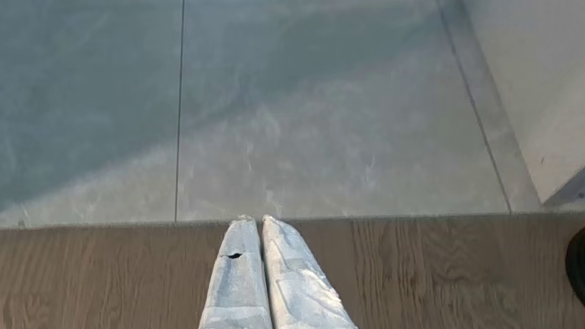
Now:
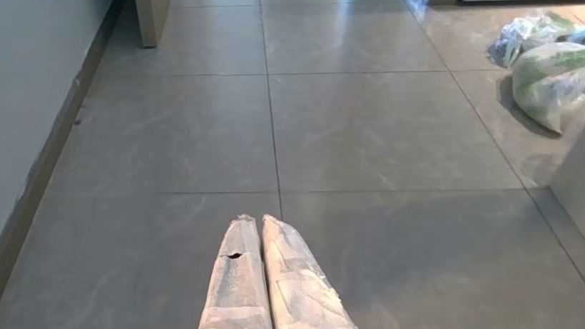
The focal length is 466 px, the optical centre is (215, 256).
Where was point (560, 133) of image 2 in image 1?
out of view
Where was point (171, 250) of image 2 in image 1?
[69, 65]
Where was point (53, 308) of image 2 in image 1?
out of view
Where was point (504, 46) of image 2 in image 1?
out of view
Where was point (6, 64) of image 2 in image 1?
out of view
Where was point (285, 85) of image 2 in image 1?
out of view
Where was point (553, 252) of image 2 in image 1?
[445, 58]
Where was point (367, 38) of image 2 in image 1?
out of view
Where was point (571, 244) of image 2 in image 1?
[463, 50]
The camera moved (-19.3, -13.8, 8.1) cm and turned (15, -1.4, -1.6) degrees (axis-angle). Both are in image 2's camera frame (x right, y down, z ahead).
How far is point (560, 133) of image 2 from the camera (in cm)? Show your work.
Same point in image 1: out of view, so can't triangulate
Depth by eye ≈ 125.6 cm
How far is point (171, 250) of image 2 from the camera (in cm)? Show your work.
Same point in image 1: (69, 65)
Lens distortion: small
With the camera's turn undone = (69, 65) rotated by (-15, 1.4, 1.6) degrees = (94, 194)
Disparity in x = 94 - 171 = -77 px
Pixels from centre = 94 - 215 = -121 px
Depth = (focal length · move right - pixels from centre · move ahead) / disparity = (466 · (-19.3) - (-121) · 8.1) / (-77) = (-8993.8 - (-980.1)) / (-77) = -8013.7 / (-77) = 104.1 cm
